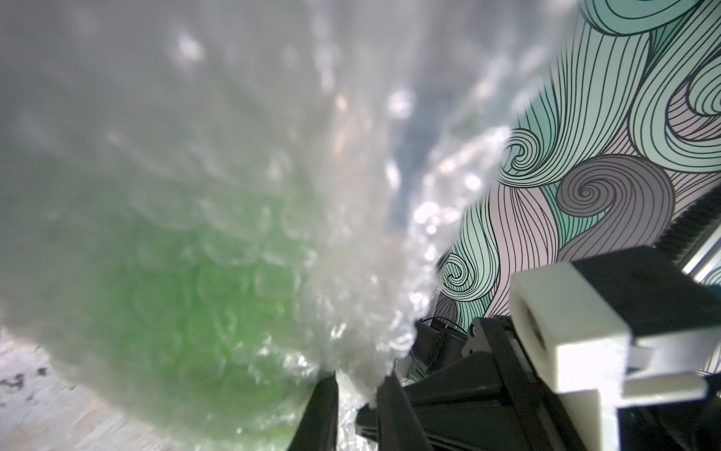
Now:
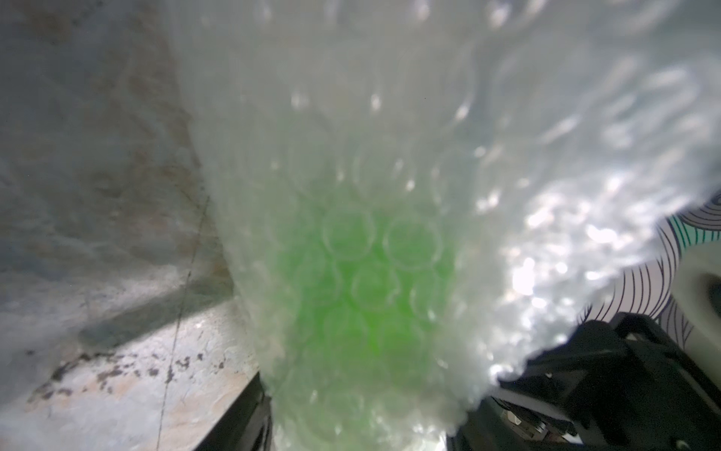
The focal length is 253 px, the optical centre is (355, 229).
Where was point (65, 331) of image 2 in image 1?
out of view
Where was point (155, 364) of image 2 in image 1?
out of view
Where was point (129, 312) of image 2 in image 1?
out of view
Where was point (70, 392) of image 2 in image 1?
out of view
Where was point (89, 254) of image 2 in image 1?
out of view
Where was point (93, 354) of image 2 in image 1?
out of view
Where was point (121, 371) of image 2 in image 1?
out of view
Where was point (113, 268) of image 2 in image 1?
out of view
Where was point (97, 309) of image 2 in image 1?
out of view
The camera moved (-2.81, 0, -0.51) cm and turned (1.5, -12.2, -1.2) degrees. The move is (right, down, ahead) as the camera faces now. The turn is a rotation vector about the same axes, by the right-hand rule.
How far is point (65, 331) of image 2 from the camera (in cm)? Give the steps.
In image 1: out of view, so can't triangulate
Depth by eye ≈ 7.7 cm
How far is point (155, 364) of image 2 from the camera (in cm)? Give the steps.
In image 1: out of view, so can't triangulate
Depth by eye ≈ 9.7 cm
